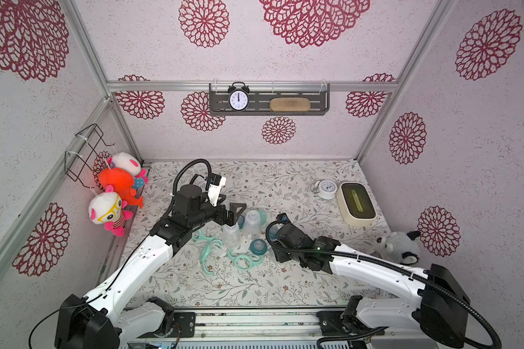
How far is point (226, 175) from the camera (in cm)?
117.9
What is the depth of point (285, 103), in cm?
92.0
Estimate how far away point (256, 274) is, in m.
0.865
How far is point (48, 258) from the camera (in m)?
0.684
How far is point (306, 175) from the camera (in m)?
1.184
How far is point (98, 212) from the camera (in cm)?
80.3
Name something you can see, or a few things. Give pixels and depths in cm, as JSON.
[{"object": "orange plush toy", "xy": [118, 178], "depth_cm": 89.1}, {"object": "wooden brush", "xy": [276, 104], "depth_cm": 92.6}, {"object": "black alarm clock", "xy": [238, 97], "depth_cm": 91.2}, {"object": "white plush red striped outfit", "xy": [106, 207], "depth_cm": 81.9}, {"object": "black wire basket", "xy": [88, 144], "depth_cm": 80.6}, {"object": "white plush blue polka-dot outfit", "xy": [127, 162], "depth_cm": 95.2}]
